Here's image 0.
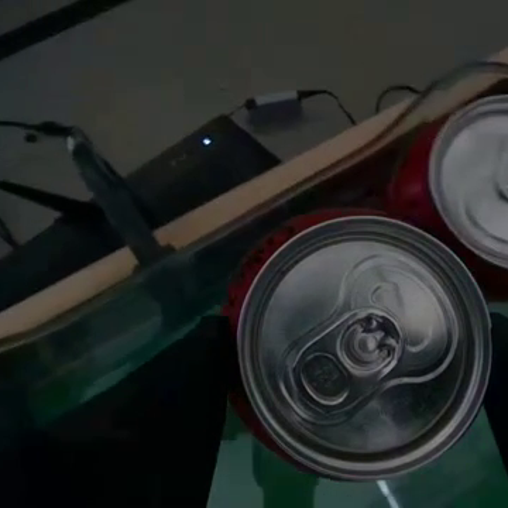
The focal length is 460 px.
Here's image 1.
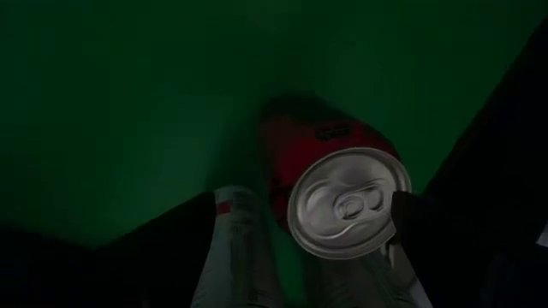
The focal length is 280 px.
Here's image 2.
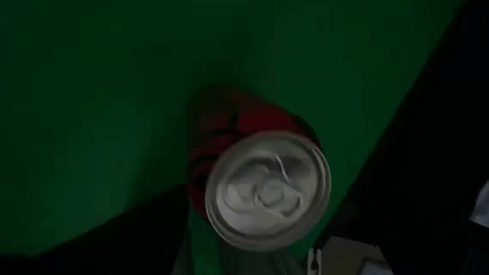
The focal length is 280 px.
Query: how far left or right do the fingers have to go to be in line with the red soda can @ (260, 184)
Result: left 0.005 m
